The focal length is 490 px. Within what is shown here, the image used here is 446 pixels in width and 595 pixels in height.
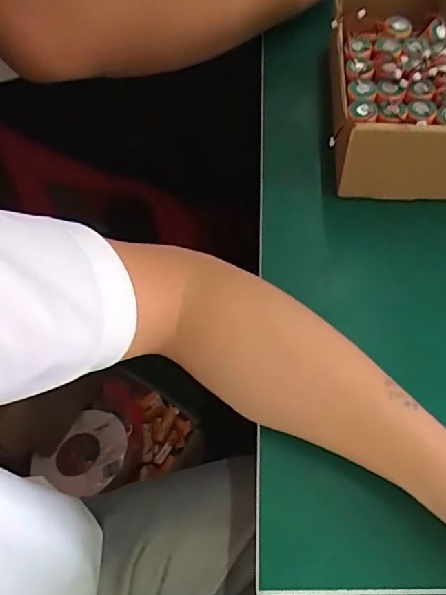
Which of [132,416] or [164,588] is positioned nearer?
[164,588]

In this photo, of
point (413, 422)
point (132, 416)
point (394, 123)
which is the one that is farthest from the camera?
point (132, 416)

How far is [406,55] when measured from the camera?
14.89 inches

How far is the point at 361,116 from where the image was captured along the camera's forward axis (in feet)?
1.163

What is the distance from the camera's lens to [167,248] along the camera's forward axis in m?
0.345

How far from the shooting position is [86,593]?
382 millimetres

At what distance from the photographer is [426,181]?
0.392 metres

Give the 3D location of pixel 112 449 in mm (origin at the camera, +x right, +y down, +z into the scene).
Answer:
(-185, 263, 825)

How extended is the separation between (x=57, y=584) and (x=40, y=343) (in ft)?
0.677

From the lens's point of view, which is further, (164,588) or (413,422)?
(164,588)

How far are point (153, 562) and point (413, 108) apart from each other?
42.7cm

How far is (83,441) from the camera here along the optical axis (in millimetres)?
856

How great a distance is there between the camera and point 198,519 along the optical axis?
0.450 m

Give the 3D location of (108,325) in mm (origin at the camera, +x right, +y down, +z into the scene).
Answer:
(-60, 17, 271)

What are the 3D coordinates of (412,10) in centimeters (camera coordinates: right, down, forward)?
(16.8, -24.5, 45.1)

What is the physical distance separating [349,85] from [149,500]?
1.315 feet

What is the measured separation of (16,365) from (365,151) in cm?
27.3

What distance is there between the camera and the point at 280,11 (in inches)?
19.63

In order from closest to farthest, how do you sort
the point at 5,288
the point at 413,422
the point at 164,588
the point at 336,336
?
the point at 5,288
the point at 413,422
the point at 336,336
the point at 164,588

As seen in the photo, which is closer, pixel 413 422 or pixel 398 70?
pixel 413 422

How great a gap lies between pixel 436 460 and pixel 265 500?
0.369 feet

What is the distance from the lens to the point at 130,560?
0.428m

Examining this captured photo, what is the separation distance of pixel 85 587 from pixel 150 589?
0.209 feet
